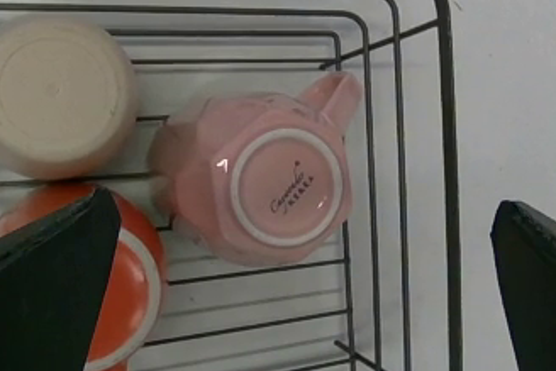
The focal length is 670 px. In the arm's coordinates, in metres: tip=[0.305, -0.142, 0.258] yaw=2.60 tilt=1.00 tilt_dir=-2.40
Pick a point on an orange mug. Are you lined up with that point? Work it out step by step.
Orange mug: pixel (126, 315)
Going straight down, the gripper lands at: (183, 192)
Offset right in the image ≈ -0.024 m
Offset up in the image ≈ -0.046 m
Image right, in the arm's axes = (cos(yaw), sin(yaw)) = (cos(2.60), sin(2.60)) = (-0.857, 0.516)
Image up, in the arm's axes = (-sin(yaw), cos(yaw)) = (-0.516, -0.857)
Move = offset right * image right + offset up * image up = -0.024 * (-0.857, 0.516) + (-0.046) * (-0.516, -0.857) = (0.044, 0.027) m
Target = tip + move = (0.305, -0.142) + (0.044, 0.027) = (0.349, -0.115) m
Length of the move = sqrt(0.044^2 + 0.027^2) = 0.052 m
Lined up (within 0.02 m)? 0.052 >= 0.02, so no
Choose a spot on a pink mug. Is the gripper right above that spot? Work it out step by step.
Pink mug: pixel (251, 180)
Going straight down, the gripper lands at: (183, 192)
Offset right in the image ≈ 0.022 m
Offset up in the image ≈ 0.005 m
Image right, in the arm's axes = (cos(yaw), sin(yaw)) = (cos(2.60), sin(2.60)) = (-0.857, 0.516)
Image up, in the arm's axes = (-sin(yaw), cos(yaw)) = (-0.516, -0.857)
Move = offset right * image right + offset up * image up = 0.022 * (-0.857, 0.516) + 0.005 * (-0.516, -0.857) = (-0.021, 0.007) m
Target = tip + move = (0.305, -0.142) + (-0.021, 0.007) = (0.284, -0.135) m
Length of the move = sqrt((-0.021)^2 + 0.007^2) = 0.022 m
Lined up (within 0.02 m)? 0.022 >= 0.02, so no
